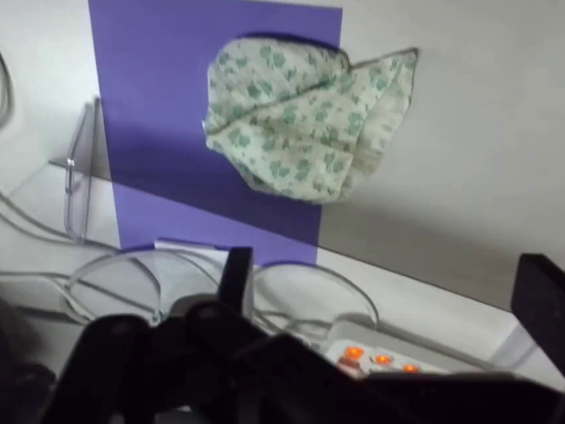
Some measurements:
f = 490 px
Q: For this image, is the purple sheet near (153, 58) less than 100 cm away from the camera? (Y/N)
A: Y
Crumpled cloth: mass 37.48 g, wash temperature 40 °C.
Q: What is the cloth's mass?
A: 37.48 g
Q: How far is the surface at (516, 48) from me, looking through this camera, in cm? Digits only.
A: 48.5
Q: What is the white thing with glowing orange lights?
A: A power strip
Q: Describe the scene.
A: A crumpled, patterned cloth lies partly on a flat, coloured sheet on a pale surface. Several cables run nearby, along with a power strip with glowing lights. Dark gripper parts are visible along the bottom and right edge.
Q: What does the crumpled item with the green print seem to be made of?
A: It seems to be made of thin woven fabric.
